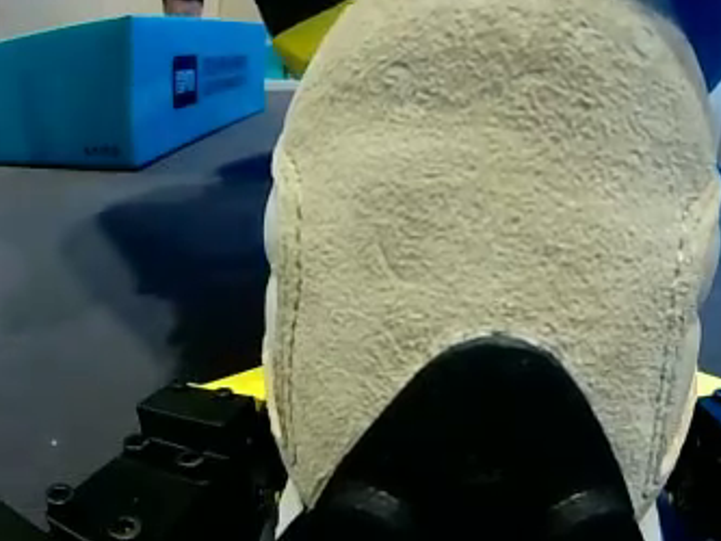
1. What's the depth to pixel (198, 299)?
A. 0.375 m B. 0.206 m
B
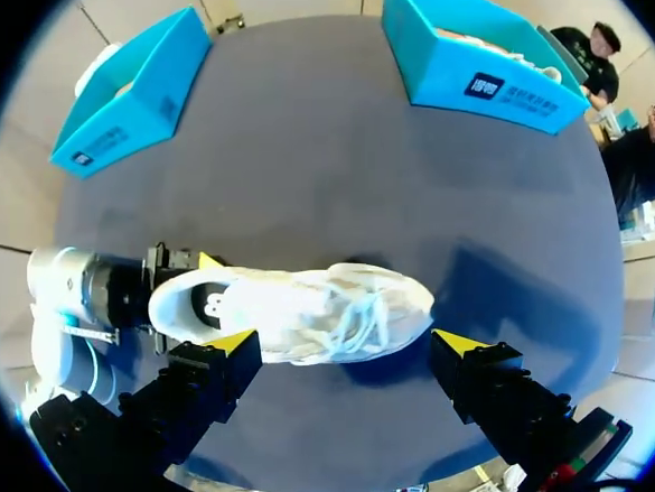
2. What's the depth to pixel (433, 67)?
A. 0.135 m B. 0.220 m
B
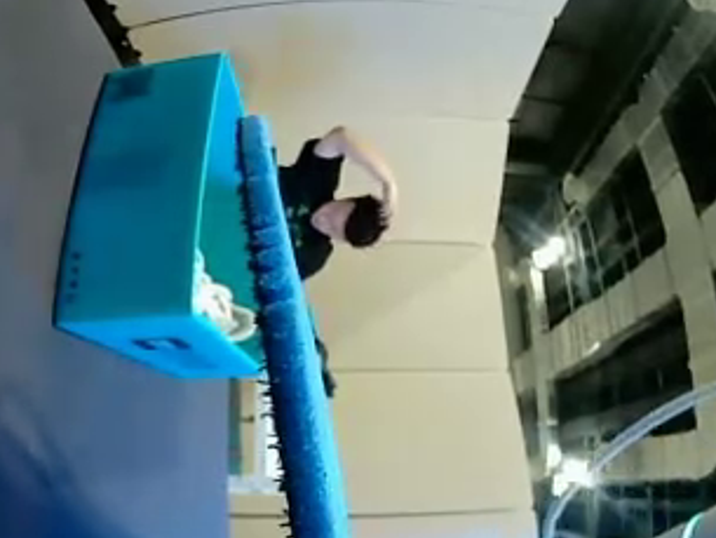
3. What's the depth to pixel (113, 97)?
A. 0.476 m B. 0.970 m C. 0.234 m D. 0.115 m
A
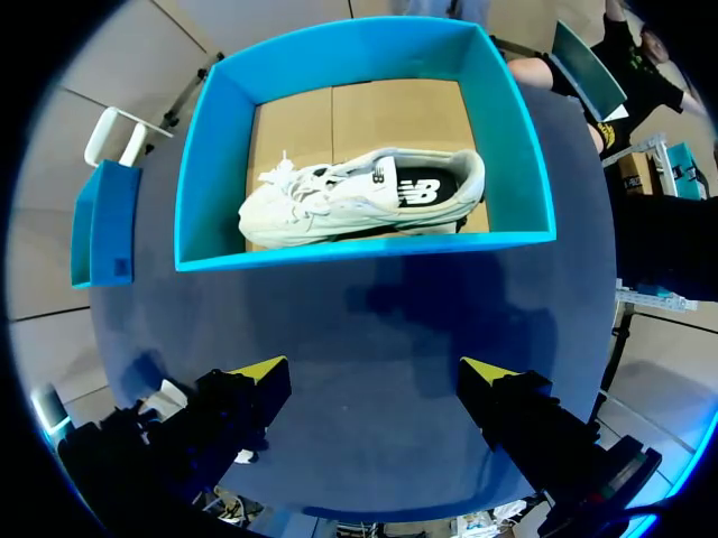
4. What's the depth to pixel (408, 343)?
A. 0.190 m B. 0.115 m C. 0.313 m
C
